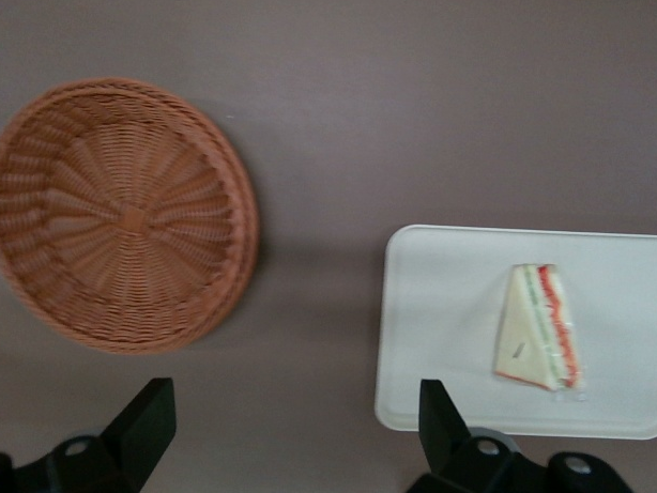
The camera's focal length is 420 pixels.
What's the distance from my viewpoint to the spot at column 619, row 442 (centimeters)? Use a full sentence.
The distance between the lens and the spot at column 619, row 442 is 53.4 cm.

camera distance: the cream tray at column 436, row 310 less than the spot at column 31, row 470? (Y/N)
N

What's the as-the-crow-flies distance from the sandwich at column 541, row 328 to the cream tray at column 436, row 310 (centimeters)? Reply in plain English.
Straight-line distance, the sandwich at column 541, row 328 to the cream tray at column 436, row 310: 13.2 cm.

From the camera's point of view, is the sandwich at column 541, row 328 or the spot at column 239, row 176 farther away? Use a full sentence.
Comparing how far the spot at column 239, row 176 and the sandwich at column 541, row 328 are from the camera, the farther is the sandwich at column 541, row 328.

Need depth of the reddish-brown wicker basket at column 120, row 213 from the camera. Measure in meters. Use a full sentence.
The reddish-brown wicker basket at column 120, row 213 appears at a camera distance of 0.476 m.

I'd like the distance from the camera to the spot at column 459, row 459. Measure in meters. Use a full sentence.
The spot at column 459, row 459 is at a depth of 0.098 m.

